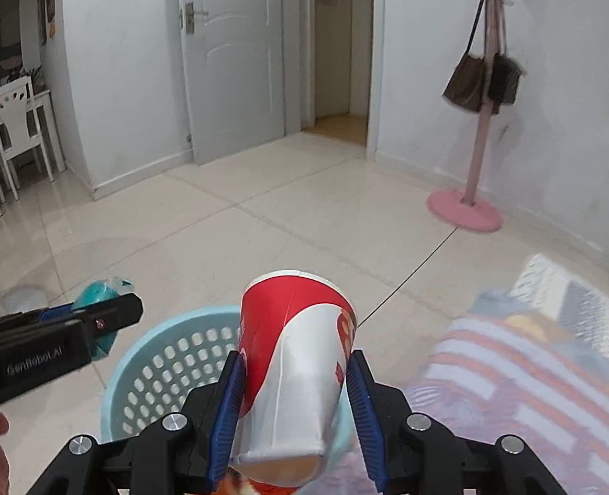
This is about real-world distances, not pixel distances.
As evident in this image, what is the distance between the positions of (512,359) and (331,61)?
3.113m

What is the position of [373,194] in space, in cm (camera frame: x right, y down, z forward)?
(32.6, -25.4, 149.5)

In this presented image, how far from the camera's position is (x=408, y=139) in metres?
1.679

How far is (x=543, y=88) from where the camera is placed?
1025 millimetres

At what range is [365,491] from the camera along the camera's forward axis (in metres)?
0.164

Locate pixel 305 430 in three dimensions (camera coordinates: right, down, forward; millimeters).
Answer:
(0, 52, 82)

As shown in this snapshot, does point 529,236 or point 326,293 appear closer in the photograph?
point 326,293

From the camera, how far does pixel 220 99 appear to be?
1802 millimetres

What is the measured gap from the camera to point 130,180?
5.418ft

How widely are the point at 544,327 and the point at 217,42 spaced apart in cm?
201.3

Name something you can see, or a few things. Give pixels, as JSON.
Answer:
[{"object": "striped patterned cloth", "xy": [534, 441]}]

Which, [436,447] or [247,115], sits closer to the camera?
[436,447]

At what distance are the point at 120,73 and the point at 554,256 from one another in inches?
90.42

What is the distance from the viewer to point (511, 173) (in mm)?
1324

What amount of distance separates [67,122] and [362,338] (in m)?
2.062

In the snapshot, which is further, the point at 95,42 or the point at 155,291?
the point at 95,42

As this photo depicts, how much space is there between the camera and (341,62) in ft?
9.274

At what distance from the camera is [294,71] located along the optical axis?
2.169 meters
